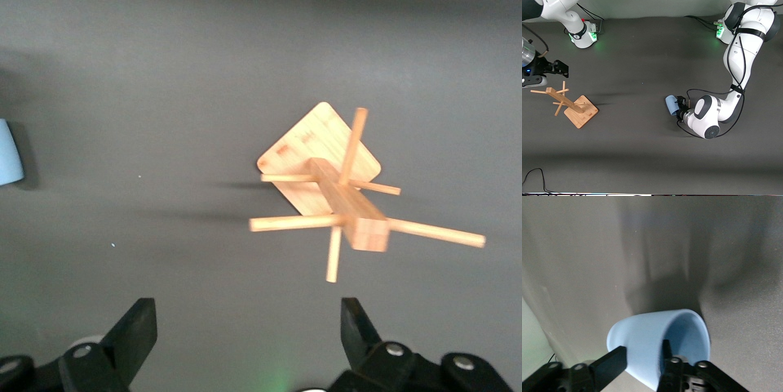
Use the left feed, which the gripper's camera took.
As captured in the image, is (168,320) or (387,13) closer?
(387,13)

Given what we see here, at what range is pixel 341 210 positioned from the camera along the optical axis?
0.933 ft

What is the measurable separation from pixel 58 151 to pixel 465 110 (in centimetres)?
72.6

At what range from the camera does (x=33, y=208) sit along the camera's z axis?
0.605m

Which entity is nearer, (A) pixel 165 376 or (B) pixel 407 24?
(B) pixel 407 24

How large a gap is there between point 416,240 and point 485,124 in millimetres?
231

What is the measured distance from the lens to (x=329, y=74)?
528 mm

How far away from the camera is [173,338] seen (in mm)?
656

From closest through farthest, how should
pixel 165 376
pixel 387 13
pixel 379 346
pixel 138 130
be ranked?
pixel 379 346, pixel 387 13, pixel 138 130, pixel 165 376

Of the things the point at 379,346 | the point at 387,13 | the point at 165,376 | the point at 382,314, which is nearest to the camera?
the point at 379,346

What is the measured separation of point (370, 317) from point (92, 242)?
568 millimetres

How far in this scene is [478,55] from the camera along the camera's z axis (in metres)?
0.512

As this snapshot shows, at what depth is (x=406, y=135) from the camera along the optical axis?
0.545 m

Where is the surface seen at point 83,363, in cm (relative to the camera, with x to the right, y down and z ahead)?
(-5.7, 5.3, 9.9)

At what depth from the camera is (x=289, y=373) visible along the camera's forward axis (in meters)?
0.663

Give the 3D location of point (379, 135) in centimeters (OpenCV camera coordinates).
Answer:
(20.1, -10.6, 54.7)

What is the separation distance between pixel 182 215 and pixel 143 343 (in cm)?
46.8

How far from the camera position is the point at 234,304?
632mm

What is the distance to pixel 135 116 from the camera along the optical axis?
55.8 cm

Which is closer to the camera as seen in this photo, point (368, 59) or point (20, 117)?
point (368, 59)

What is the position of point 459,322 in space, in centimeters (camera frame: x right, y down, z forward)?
(38.8, 24.8, 62.1)

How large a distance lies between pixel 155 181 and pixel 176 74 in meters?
0.192

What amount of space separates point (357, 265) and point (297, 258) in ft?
0.381
